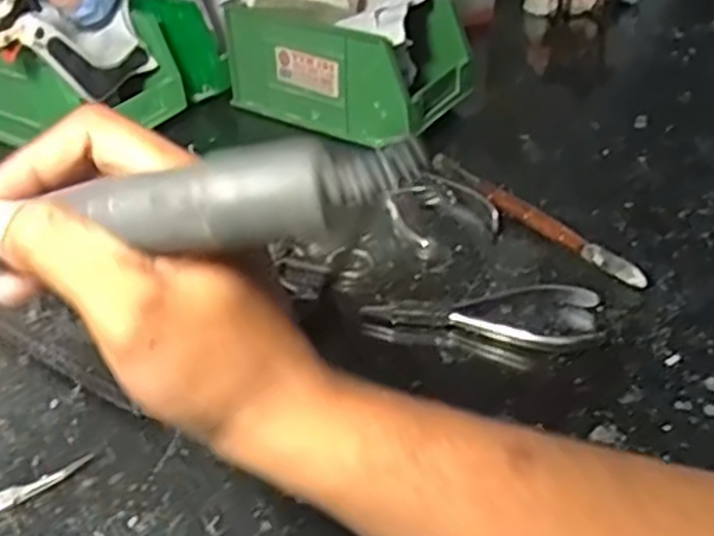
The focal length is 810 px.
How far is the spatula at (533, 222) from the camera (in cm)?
51.6
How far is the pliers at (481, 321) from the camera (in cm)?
44.7
